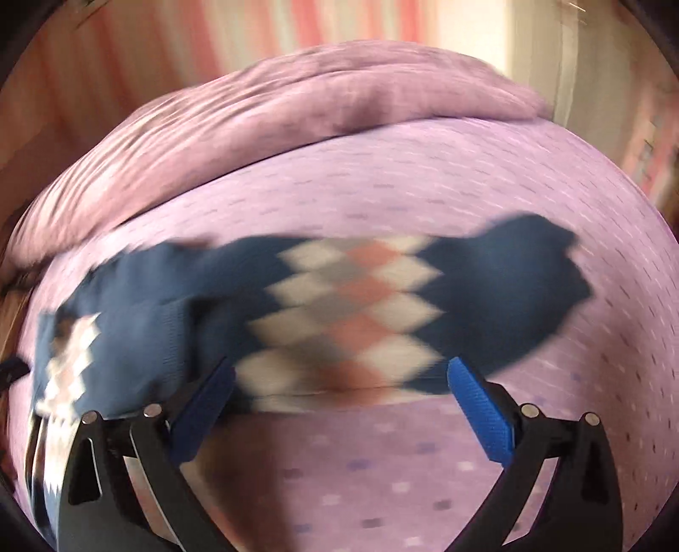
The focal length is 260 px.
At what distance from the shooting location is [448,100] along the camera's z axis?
0.42 meters

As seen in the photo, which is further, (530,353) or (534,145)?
(534,145)

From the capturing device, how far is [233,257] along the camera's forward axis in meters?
0.27

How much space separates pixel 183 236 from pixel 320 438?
33.3cm

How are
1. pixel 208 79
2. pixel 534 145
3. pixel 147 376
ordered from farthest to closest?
pixel 208 79, pixel 534 145, pixel 147 376

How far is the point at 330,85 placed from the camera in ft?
1.30

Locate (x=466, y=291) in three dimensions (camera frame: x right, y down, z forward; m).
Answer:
(0.114, 0.012, 0.215)

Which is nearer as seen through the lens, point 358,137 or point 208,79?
point 358,137

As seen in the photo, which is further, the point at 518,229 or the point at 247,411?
the point at 518,229

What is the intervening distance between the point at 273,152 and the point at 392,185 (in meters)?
0.24

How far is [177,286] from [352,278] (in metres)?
0.20

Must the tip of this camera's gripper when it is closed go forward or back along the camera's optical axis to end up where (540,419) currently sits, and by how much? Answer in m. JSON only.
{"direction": "back", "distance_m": 0.075}

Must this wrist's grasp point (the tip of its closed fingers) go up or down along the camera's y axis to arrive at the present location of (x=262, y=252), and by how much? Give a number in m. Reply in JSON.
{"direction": "up", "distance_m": 0.065}

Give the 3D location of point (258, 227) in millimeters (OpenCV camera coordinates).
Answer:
(-103, -66, 320)

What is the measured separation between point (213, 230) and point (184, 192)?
183mm

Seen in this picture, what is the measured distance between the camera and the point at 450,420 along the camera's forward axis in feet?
0.55

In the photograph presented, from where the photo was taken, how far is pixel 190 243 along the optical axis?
12.88 inches

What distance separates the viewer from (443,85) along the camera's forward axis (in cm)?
40.9

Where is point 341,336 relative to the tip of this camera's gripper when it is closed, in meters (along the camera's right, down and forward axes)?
(0.001, 0.011, 0.083)

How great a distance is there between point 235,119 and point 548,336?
0.56 metres

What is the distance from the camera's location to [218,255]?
0.28 metres

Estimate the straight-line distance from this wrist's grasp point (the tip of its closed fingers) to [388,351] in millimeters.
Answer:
85

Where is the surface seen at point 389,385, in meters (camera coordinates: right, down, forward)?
(0.039, 0.083, 0.190)

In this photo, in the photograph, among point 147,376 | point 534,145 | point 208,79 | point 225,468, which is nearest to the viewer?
point 225,468

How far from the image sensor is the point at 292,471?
160 millimetres

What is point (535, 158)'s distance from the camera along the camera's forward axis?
0.34 meters

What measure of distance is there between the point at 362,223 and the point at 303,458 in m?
0.25
